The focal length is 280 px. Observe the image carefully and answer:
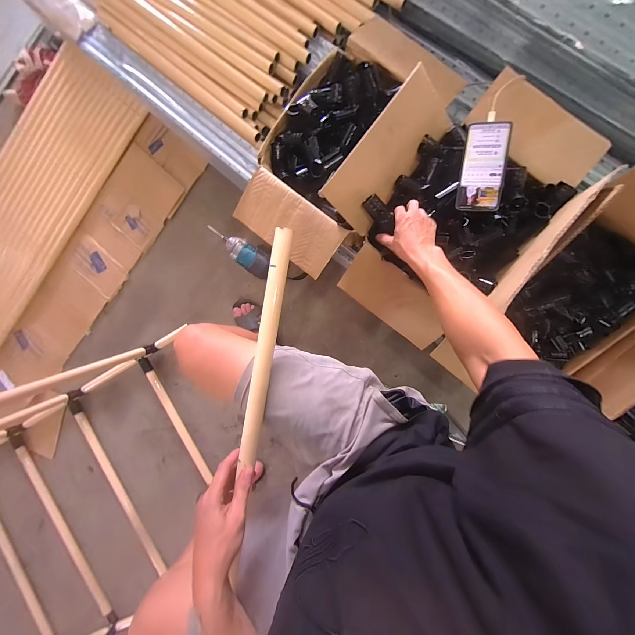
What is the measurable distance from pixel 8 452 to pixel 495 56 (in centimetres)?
202.0

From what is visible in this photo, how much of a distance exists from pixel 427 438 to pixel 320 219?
47.8cm

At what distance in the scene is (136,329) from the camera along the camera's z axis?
3.290 feet

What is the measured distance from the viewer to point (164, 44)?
0.774 metres

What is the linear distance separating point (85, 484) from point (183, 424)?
46.8 cm

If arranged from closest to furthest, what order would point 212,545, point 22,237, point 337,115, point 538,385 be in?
point 538,385 → point 212,545 → point 337,115 → point 22,237

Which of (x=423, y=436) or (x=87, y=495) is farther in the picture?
(x=87, y=495)

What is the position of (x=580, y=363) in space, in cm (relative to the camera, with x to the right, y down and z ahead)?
(59.9, 10.5, 64.3)

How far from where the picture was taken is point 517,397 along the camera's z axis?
261 millimetres

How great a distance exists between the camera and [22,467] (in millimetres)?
1067

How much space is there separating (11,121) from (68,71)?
1.073ft

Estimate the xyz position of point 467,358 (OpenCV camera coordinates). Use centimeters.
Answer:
(20.1, 5.5, 37.7)

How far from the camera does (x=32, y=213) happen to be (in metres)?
1.021

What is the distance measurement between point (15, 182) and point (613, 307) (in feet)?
5.961

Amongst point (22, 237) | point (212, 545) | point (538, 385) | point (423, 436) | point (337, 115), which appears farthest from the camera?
point (22, 237)

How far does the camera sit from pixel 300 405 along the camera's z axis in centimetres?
44.2

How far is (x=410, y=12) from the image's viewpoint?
2.367 ft

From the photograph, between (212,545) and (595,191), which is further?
(595,191)

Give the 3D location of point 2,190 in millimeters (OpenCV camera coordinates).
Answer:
(-1118, -449, 1000)

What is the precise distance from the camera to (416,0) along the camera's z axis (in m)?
0.702

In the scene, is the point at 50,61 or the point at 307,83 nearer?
the point at 307,83

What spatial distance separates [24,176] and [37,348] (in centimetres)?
61.9

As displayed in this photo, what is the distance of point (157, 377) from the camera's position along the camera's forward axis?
1004 mm
